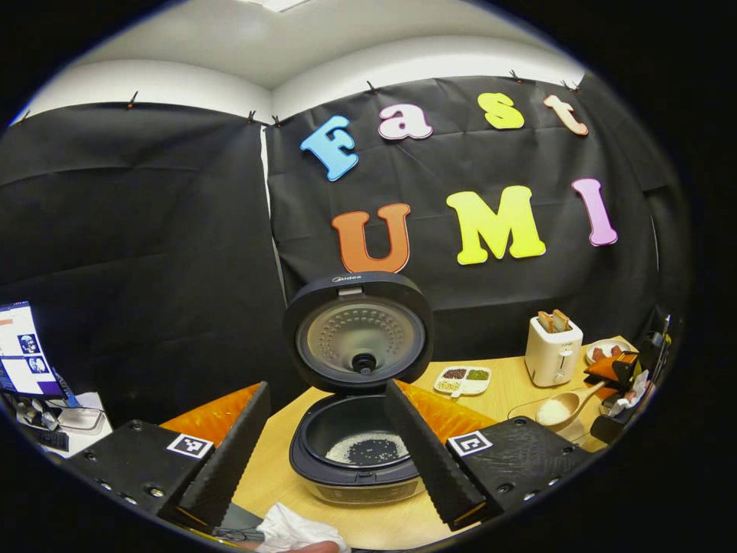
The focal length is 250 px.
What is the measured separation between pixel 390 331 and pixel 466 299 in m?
0.508

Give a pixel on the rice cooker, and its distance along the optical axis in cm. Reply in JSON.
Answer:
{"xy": [357, 449], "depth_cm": 30.2}

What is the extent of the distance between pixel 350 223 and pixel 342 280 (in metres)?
0.645

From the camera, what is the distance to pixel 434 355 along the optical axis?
0.787m

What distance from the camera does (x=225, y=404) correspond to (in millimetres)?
97

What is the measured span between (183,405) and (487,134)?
5.266 ft

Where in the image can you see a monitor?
(13, 349)

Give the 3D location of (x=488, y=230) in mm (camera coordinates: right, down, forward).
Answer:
(407, -173, 741)

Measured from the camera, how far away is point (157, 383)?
513mm

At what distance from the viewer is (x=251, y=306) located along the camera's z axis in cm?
88.8

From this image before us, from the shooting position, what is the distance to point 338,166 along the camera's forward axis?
3.000ft

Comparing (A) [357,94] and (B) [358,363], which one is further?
(A) [357,94]

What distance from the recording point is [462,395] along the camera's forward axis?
0.489 metres

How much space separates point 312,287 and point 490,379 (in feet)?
1.723

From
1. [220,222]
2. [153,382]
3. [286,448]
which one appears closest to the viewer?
[286,448]

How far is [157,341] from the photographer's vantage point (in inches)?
21.69

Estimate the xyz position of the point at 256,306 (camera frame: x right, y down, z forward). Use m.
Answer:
(-0.450, 0.141, 0.906)

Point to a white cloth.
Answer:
(297,530)

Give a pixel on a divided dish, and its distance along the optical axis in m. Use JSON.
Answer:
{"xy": [462, 376], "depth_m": 0.567}

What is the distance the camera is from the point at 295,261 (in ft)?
3.211

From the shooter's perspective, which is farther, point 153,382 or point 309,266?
point 309,266

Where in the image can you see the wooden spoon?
(562, 408)
